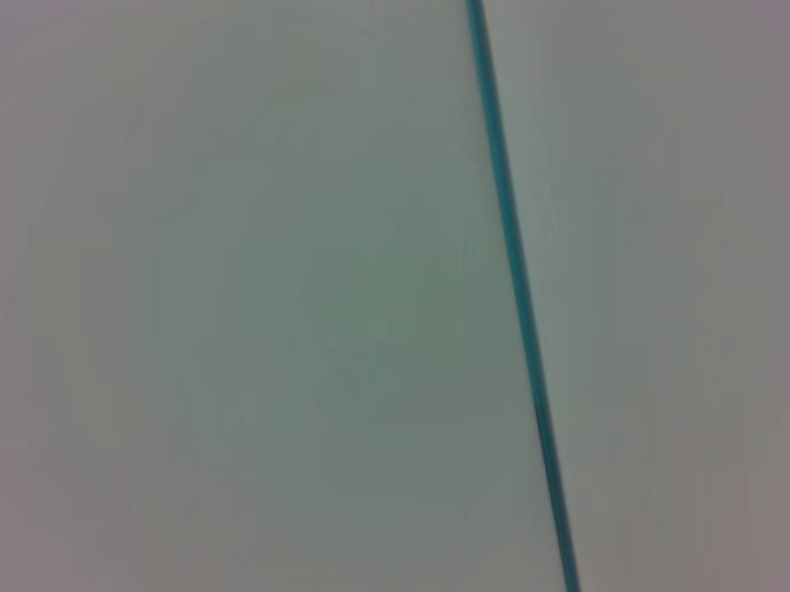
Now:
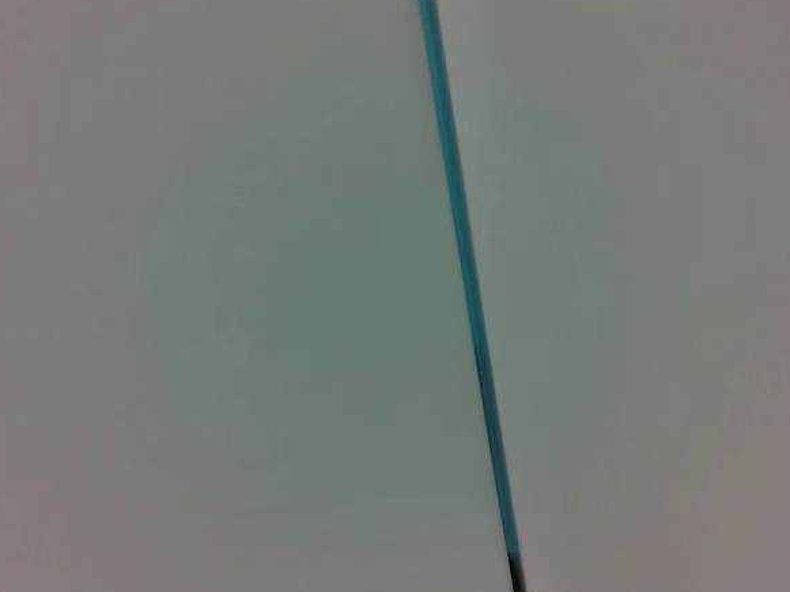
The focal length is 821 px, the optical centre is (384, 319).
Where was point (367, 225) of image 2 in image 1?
[294, 130]
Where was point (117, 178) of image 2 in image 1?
[27, 77]
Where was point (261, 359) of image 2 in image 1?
[186, 270]
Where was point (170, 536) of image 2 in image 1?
[95, 452]
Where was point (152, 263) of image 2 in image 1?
[67, 167]
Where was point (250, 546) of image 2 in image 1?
[179, 461]
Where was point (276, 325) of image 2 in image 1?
[201, 235]
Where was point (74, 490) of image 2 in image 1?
out of view
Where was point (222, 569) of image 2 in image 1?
[150, 484]
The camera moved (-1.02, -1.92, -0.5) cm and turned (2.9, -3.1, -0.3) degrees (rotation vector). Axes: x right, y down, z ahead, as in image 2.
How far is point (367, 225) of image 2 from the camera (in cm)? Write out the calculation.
Same point in image 1: (294, 130)
Lens distortion: small
Corrected for the turn = (294, 130) rotated by (-2.9, 3.1, 0.3) degrees = (340, 174)
Shift in y = 174 - 225 = -51 px
Pixels from centre = 174 - 319 = -145 px
Depth = (focal length * move down - pixels from centre * move ahead) / shift = (821 * (-1.92) - (-145) * (-0.5)) / (-51) = (-1576.32 - 72.5) / (-51) = -1648.82 / (-51) = 32.3 cm
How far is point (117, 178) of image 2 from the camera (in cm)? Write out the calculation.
Same point in image 1: (27, 77)
Lens distortion: small
Corrected for the turn = (27, 77) rotated by (-2.9, 3.1, 0.3) degrees = (84, 125)
Shift in y = 125 - 178 = -53 px
Pixels from centre = 125 - 319 = -194 px
Depth = (focal length * move down - pixels from centre * move ahead) / shift = (821 * (-1.92) - (-194) * (-0.5)) / (-53) = (-1576.32 - 97) / (-53) = -1673.32 / (-53) = 31.6 cm
